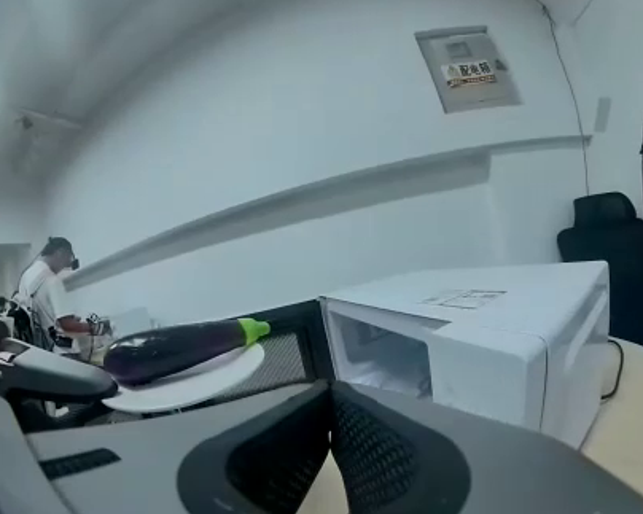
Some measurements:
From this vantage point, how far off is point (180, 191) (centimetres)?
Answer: I'd estimate 142 centimetres.
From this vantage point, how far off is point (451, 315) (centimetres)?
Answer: I'd estimate 20 centimetres.
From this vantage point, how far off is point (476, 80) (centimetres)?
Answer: I'd estimate 98 centimetres.
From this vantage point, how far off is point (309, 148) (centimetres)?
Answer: I'd estimate 119 centimetres.
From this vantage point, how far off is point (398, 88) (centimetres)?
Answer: I'd estimate 107 centimetres.
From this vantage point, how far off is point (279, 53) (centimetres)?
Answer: I'd estimate 121 centimetres.
